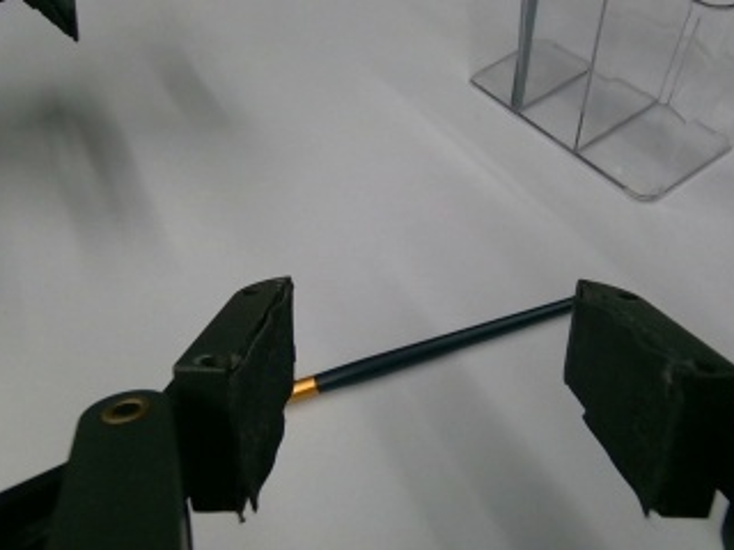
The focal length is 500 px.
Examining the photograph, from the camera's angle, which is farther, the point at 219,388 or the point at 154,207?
the point at 154,207

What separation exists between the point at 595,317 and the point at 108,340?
8.39 inches

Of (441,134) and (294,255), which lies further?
(441,134)

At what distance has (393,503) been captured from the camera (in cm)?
16.5

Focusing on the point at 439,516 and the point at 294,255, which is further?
the point at 294,255

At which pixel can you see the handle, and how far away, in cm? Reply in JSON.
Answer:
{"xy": [436, 344], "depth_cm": 19.0}

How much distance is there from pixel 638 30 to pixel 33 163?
0.343 metres

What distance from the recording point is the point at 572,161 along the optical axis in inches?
9.26

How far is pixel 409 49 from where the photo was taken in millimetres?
313

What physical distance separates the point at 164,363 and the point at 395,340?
3.95 inches

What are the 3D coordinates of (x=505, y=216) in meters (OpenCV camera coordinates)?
(0.063, -0.026, 0.224)

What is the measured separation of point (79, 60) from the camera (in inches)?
15.04

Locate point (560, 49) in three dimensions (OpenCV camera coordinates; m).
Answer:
(0.087, -0.102, 0.220)

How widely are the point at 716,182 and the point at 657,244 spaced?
4.6 centimetres

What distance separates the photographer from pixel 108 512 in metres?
0.052

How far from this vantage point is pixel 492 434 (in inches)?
6.75

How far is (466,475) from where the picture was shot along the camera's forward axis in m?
0.165

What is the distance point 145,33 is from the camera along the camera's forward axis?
0.389 metres
